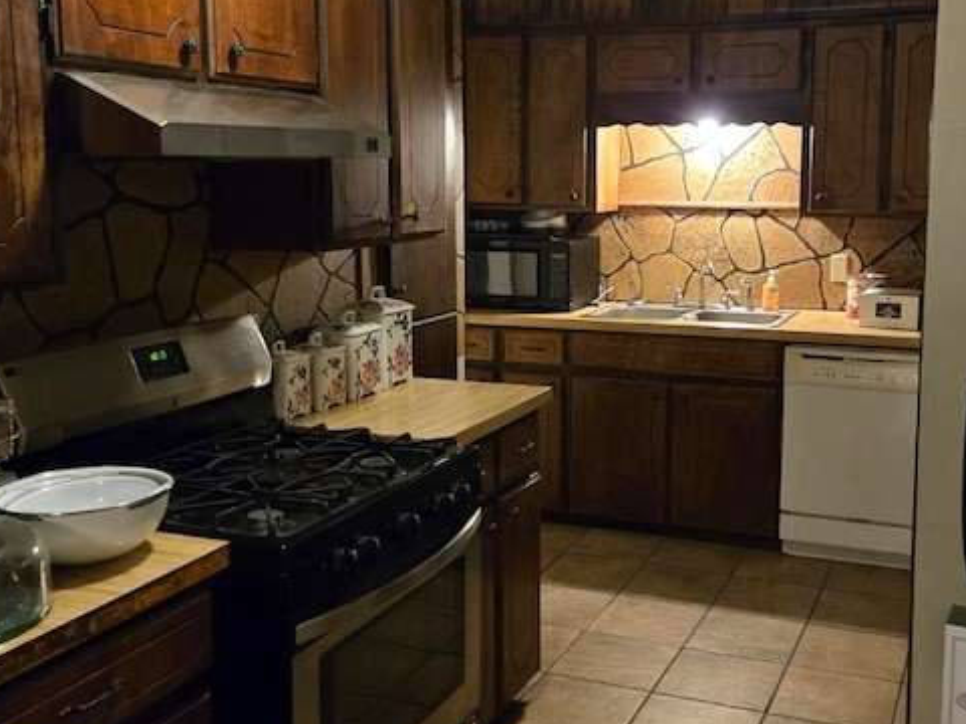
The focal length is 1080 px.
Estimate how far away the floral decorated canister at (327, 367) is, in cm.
292.8
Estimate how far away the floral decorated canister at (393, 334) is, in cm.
320.3
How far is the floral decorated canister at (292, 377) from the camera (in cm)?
280.7
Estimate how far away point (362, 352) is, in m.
3.059
